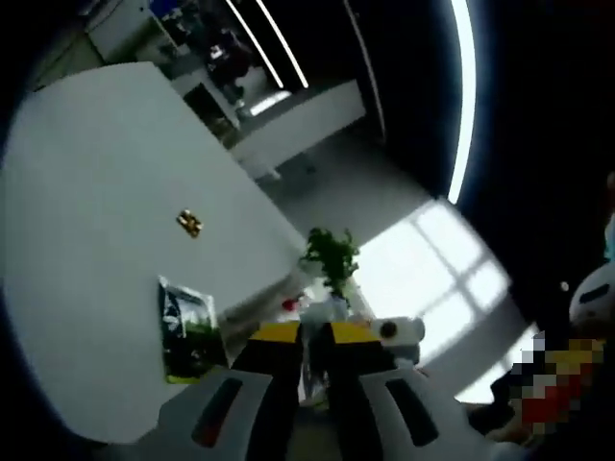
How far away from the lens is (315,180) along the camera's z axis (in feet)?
11.568

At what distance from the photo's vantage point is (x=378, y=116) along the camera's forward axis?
2.899 m

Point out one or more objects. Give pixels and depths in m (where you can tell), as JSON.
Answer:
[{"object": "white roll", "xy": [404, 330], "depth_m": 0.226}, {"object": "white table", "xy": [86, 240]}, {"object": "potted plant", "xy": [332, 254], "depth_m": 1.102}]

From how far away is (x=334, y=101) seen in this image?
2658 mm

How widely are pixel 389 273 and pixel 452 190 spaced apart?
135.5 centimetres

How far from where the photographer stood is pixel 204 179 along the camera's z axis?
23.16 inches

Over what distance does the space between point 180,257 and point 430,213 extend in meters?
3.008

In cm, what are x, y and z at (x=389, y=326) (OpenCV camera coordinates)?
(10.4, 12.9, 23.9)

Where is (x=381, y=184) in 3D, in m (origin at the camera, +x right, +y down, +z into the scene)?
(1.114, -0.718, 3.082)

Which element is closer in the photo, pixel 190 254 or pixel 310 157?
pixel 190 254

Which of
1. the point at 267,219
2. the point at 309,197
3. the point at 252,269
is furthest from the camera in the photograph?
the point at 309,197

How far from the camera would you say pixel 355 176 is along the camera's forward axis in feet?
10.886

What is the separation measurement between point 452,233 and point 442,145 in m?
1.284

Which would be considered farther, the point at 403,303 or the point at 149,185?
the point at 403,303

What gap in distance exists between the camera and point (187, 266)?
1.073 feet

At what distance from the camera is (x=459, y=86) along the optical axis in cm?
142.5

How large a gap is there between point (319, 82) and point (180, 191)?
3.343 m

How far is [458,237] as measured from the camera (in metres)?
2.260
